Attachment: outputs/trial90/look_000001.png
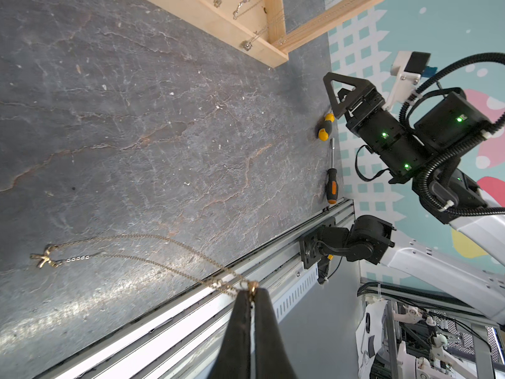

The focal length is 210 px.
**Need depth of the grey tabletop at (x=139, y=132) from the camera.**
22.2 cm

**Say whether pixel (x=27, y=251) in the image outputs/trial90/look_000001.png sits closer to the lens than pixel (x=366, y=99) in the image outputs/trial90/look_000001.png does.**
yes

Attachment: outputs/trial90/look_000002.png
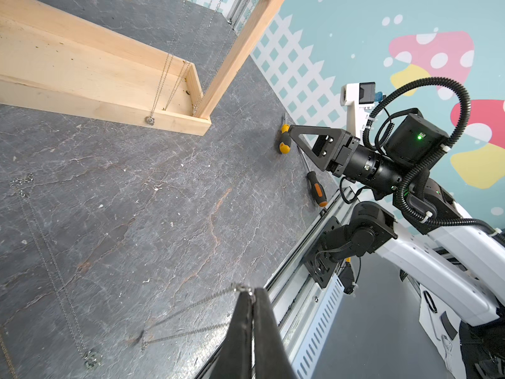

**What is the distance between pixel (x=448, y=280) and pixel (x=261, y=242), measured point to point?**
32.9 cm

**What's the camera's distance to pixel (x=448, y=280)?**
37.7 cm

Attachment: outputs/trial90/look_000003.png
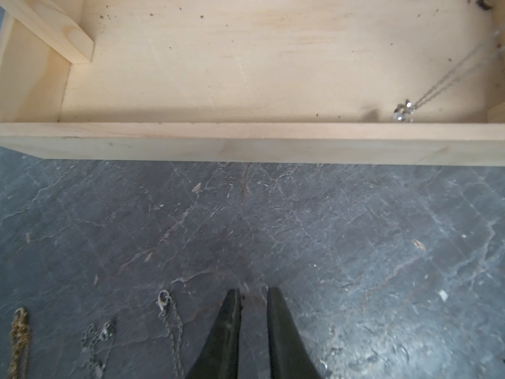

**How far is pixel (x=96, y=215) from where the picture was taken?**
13.2 cm

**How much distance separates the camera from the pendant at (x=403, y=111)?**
13.0 cm

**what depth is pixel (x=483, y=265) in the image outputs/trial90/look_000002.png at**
33.8 cm

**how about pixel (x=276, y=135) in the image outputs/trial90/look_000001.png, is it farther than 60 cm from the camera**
no

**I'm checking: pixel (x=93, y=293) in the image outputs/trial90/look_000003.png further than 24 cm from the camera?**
no

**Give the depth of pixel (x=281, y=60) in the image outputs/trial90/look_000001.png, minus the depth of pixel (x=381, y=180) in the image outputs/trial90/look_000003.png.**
27.4 cm

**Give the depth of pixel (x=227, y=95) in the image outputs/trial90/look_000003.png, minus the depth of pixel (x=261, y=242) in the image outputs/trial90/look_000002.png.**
-25.5 cm

